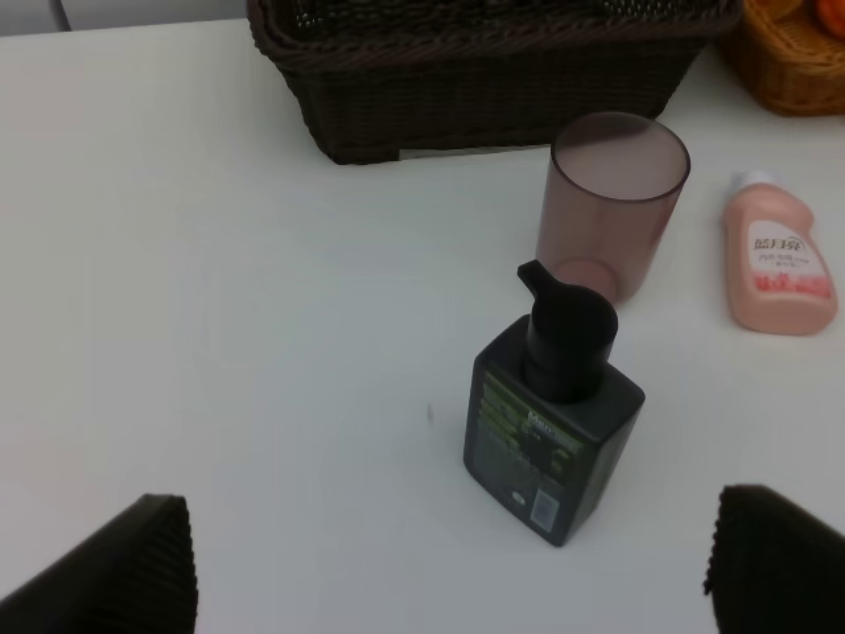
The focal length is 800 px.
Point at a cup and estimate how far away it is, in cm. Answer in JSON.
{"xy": [614, 205], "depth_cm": 40.7}
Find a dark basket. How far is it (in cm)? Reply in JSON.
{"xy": [490, 78], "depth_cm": 51.0}
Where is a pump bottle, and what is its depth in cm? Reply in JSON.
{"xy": [555, 429], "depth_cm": 32.1}
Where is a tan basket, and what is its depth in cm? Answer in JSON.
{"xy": [800, 65], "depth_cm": 55.9}
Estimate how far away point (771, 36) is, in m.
0.582
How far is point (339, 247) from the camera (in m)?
0.524
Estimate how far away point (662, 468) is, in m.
0.429
